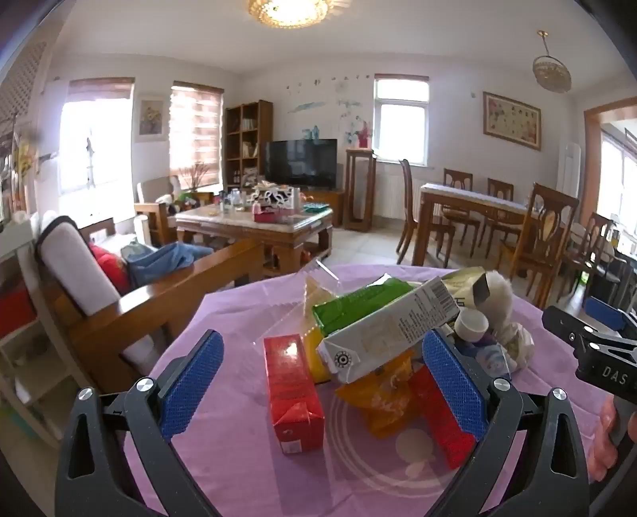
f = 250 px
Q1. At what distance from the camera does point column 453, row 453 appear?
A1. 5.0 inches

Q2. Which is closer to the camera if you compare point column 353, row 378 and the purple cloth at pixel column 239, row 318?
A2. point column 353, row 378

